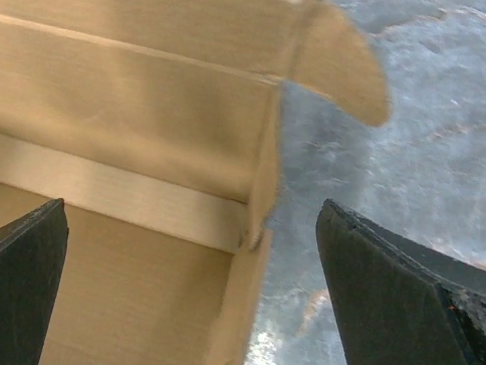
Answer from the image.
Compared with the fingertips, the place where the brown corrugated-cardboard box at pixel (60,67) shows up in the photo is higher.
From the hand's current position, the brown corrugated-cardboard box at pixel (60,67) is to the left.
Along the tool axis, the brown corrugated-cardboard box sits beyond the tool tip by 34 mm.
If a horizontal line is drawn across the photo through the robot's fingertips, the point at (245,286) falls below it.
